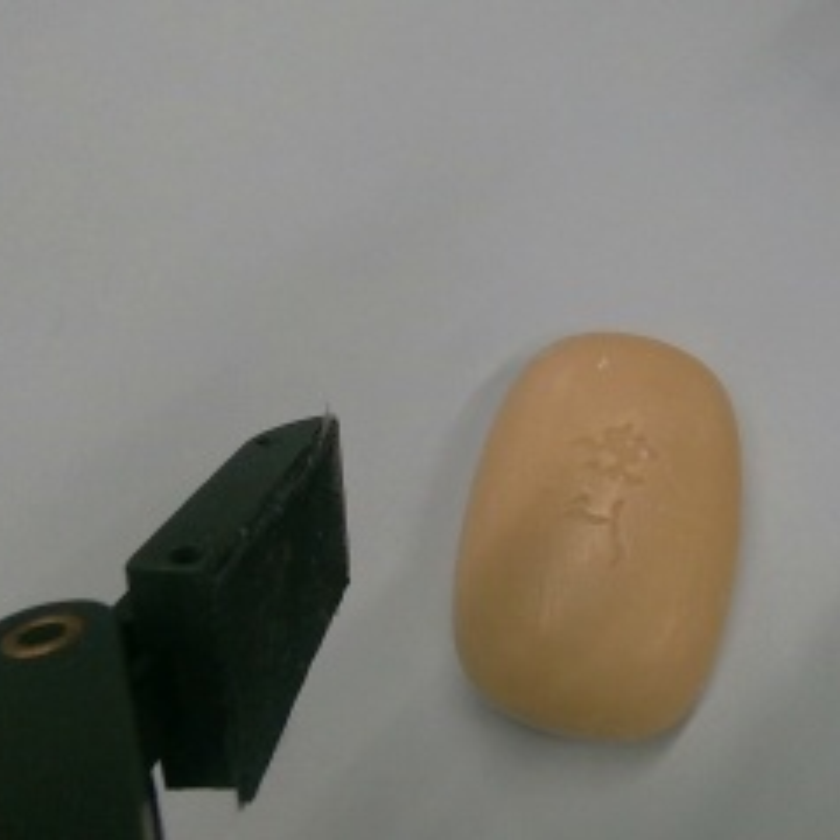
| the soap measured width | 57 mm |
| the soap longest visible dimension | 87 mm |
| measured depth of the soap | 149 mm |
